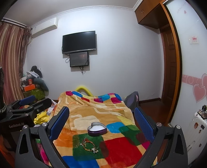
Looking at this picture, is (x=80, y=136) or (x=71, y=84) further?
(x=71, y=84)

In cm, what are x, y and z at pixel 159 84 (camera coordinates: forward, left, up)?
(175.0, -159.8, 2.2)

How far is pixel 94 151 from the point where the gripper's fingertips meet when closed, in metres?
0.268

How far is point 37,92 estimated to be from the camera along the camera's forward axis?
1.386 m

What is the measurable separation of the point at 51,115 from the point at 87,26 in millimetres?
1795

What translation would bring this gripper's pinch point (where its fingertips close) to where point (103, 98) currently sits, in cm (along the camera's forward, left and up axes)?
(86.1, -4.0, -13.1)

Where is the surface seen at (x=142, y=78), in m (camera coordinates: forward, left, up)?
(1.701, -0.987, 0.157)

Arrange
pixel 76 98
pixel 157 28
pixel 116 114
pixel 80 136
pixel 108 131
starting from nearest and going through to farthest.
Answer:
pixel 80 136, pixel 108 131, pixel 116 114, pixel 76 98, pixel 157 28

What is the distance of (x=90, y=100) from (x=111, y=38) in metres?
1.338

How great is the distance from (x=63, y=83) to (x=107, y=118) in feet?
4.887

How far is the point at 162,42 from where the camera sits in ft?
4.549

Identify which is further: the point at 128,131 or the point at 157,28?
the point at 157,28

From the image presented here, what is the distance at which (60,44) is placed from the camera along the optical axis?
4.846ft

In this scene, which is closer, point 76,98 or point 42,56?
point 76,98

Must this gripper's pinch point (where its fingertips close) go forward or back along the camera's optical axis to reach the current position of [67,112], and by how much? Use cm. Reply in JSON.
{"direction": "back", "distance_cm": 2.0}

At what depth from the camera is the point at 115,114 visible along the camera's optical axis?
0.587m

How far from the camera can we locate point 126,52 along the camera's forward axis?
156.3 cm

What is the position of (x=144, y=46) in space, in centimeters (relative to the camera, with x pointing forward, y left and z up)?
(152.4, -105.1, 93.4)

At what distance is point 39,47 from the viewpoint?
144.7 cm

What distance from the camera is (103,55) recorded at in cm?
157.3

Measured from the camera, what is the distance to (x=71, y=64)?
4.981ft

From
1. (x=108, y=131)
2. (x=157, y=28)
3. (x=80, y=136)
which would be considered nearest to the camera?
(x=80, y=136)

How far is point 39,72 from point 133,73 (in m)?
2.222

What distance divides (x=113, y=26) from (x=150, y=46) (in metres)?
1.012

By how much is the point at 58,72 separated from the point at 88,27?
48.27 inches

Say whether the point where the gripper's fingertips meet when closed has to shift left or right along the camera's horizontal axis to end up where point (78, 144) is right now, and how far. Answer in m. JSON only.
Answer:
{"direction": "left", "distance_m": 0.104}

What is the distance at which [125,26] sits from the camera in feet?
4.645
